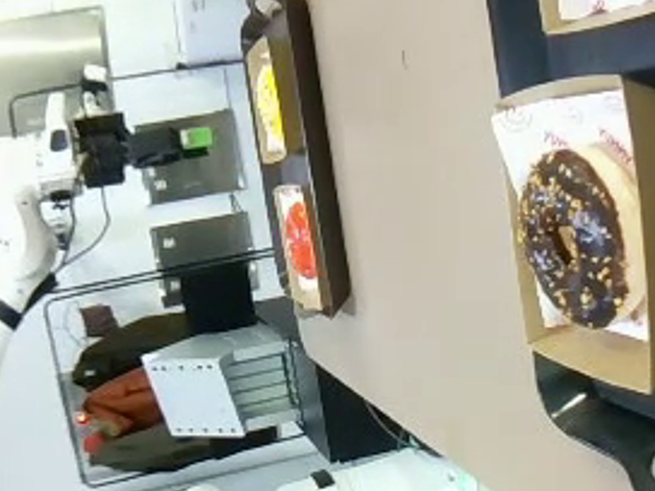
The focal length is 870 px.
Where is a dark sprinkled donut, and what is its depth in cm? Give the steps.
Location: (567, 215)
Opposite edges: (554, 153), (588, 325)
Span in the image = √((588 - 554)² + (325 - 153)²) = 175 px
Physical span ≈ 9.0 cm
Depth = focal length · physical span / span in the image = 870 · 9.0 / 175 = 44.7 cm
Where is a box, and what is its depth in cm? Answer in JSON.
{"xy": [632, 362], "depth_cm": 41.4}
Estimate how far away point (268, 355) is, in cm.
220.5
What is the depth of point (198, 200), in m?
4.309
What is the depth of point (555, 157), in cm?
43.6
